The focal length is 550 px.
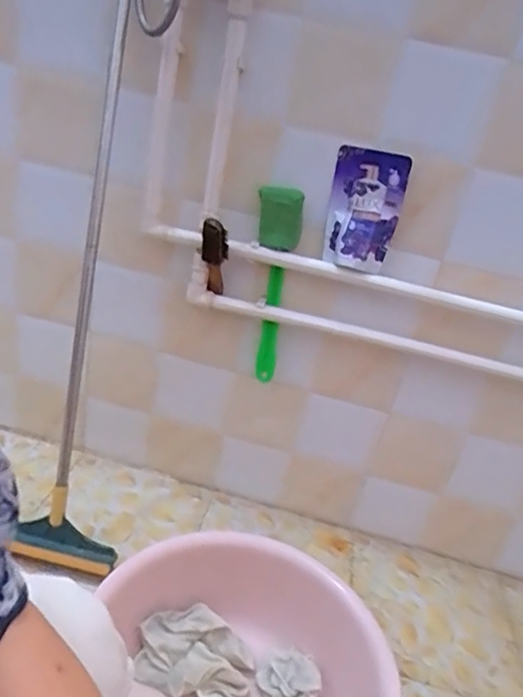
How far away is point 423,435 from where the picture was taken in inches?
39.57

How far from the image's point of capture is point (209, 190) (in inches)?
34.21

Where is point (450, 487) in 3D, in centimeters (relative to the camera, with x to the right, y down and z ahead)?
(35.9, 26.3, 103.5)

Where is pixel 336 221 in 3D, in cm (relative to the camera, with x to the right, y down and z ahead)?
(11.8, -20.1, 86.4)

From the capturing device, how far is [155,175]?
0.86 m

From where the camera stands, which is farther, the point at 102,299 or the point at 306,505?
the point at 306,505

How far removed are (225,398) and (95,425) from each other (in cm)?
30.8

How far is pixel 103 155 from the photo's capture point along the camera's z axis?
2.702 feet

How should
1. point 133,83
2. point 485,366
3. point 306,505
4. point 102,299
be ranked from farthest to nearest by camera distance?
point 306,505
point 102,299
point 485,366
point 133,83

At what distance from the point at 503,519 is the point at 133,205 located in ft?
2.84

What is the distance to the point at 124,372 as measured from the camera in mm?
1089

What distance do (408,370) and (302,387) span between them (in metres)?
0.19

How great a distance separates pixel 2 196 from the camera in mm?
907

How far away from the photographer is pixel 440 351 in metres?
0.92

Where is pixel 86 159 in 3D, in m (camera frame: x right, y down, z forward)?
(-0.275, -0.298, 0.858)

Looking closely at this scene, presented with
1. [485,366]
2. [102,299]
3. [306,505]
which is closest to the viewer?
[485,366]

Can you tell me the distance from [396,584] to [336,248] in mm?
630

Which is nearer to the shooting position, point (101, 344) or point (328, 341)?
point (328, 341)

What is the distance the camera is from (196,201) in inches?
34.46

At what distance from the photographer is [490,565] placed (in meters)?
1.07

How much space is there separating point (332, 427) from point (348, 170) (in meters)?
0.47

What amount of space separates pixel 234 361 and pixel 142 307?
197 mm
